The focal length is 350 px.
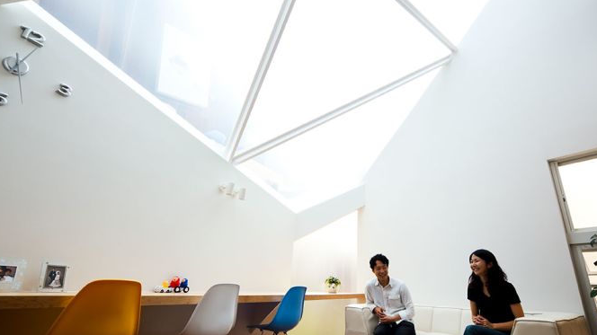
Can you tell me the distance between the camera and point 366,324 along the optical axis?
3.30 m

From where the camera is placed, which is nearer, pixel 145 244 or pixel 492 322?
pixel 492 322

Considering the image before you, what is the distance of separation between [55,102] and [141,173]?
847mm

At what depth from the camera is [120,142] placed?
3.44 meters

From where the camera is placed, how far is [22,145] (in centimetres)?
292

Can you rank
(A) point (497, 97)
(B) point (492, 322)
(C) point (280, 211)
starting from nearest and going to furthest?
(B) point (492, 322) < (A) point (497, 97) < (C) point (280, 211)

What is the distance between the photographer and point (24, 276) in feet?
9.12

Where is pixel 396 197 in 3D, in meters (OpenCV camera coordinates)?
(1.38, 0.42, 4.78)

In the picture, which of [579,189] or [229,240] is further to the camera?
[229,240]

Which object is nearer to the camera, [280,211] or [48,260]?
[48,260]

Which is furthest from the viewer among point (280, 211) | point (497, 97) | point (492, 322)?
point (280, 211)

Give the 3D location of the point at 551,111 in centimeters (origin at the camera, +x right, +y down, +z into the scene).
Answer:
(258, -57, 331)

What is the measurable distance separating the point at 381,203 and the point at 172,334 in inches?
119

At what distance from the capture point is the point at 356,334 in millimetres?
3381

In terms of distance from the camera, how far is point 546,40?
11.5ft

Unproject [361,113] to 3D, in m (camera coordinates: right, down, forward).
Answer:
(0.93, -0.75, 4.95)

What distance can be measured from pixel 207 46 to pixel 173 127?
89 cm

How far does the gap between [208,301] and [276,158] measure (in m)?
2.38

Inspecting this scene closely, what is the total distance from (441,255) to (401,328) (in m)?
1.24

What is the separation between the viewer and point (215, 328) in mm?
2813

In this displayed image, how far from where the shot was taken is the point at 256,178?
4644 millimetres

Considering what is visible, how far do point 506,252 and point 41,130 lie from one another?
4.21 metres

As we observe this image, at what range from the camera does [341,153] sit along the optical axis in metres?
5.36
